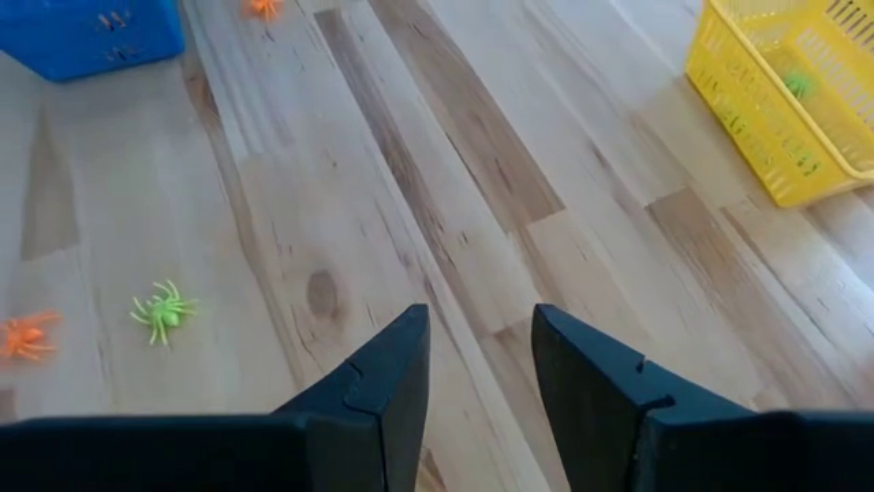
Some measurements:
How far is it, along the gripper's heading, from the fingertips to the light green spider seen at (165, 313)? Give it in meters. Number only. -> 0.112
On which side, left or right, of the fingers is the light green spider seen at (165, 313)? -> left
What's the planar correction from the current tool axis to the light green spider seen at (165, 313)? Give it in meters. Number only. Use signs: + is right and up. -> [-0.161, -0.061]
